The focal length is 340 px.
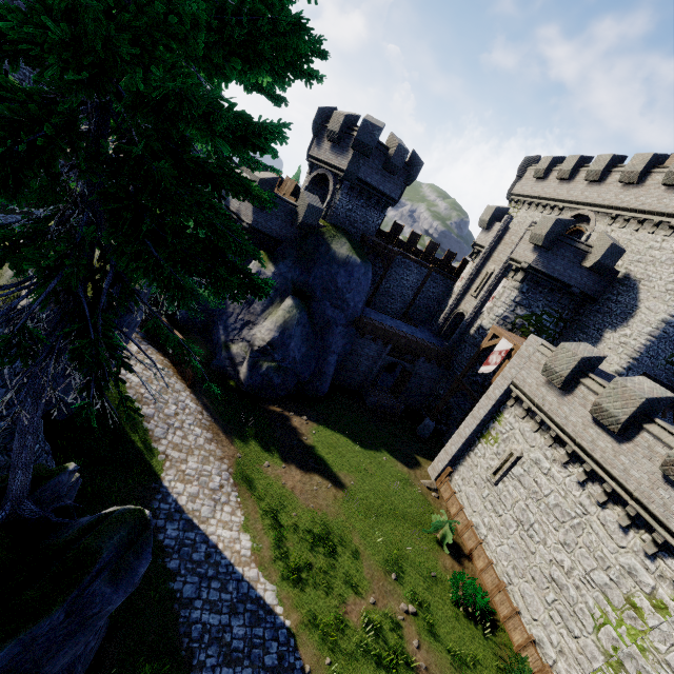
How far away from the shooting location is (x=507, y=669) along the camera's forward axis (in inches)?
508

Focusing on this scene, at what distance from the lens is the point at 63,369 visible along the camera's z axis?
841 centimetres

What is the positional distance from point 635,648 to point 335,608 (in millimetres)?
10056

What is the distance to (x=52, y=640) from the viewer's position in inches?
193

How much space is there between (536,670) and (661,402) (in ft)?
37.8

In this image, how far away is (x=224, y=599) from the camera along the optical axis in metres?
11.2

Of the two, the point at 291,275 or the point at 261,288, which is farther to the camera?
the point at 291,275

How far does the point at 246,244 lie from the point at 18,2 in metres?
34.6

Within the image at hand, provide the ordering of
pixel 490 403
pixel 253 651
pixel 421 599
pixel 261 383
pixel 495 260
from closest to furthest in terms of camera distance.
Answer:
1. pixel 253 651
2. pixel 421 599
3. pixel 490 403
4. pixel 261 383
5. pixel 495 260

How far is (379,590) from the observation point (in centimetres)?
1389

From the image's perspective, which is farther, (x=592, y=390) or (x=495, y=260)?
(x=495, y=260)

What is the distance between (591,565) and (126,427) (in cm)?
1929

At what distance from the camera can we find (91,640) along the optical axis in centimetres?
750

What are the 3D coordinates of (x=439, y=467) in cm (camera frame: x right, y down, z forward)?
(651, 824, 2136)

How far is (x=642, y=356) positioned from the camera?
19.5 metres

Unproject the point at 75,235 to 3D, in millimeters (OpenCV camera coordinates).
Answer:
(-3586, -1392, 4617)

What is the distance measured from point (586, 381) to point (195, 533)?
17.3 metres

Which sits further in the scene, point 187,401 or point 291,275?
point 291,275

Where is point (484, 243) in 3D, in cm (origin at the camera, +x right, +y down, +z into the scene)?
(1235, -778, 2812)

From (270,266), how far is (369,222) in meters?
9.20

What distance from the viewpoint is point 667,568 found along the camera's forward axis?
11.2 meters

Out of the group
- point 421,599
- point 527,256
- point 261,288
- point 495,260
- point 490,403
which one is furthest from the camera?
point 495,260

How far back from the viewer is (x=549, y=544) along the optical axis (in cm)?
1461
